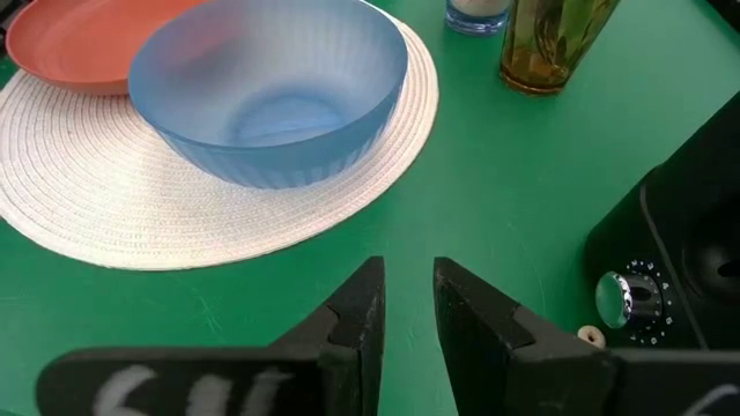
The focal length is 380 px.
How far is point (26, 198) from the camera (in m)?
0.255
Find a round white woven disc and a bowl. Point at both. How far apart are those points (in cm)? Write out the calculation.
Round white woven disc: at (106, 198), depth: about 25.6 cm
Bowl: at (266, 76), depth: about 31.2 cm
Difference in the image plane: about 14.0 cm
Depth difference = 31.2 - 25.6 = 5.6 cm
Straight-line distance = sqrt(difference in the image plane^2 + depth difference^2) = sqrt(14.0^2 + 5.6^2) = 15.1 cm
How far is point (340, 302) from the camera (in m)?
0.075
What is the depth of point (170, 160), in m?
0.276
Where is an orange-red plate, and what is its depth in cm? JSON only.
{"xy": [75, 38], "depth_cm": 35.4}
